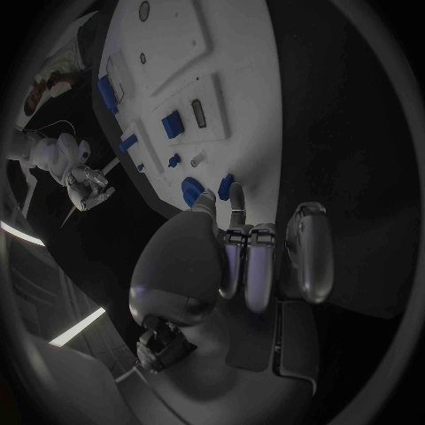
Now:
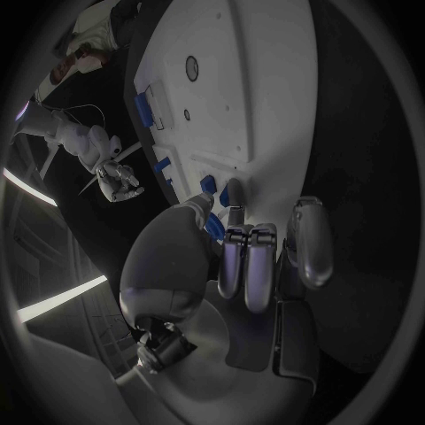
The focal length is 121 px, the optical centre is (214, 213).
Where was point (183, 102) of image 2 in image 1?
[138, 48]
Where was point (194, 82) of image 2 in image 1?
[146, 21]
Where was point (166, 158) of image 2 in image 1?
[132, 136]
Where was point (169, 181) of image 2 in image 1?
[140, 167]
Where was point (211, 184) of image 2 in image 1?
[175, 118]
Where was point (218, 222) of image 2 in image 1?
[196, 184]
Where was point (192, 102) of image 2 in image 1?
[146, 40]
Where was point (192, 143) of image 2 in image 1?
[151, 88]
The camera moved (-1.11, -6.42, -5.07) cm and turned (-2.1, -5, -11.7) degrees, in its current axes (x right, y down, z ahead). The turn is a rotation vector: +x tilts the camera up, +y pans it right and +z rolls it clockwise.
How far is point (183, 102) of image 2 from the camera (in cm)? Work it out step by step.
Match in image 1: (138, 48)
Lens distortion: too large to triangulate
Depth by eye ≈ 12.3 cm
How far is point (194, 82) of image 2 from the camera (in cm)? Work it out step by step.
Match in image 1: (146, 21)
Lens distortion: too large to triangulate
Depth by eye ≈ 9.5 cm
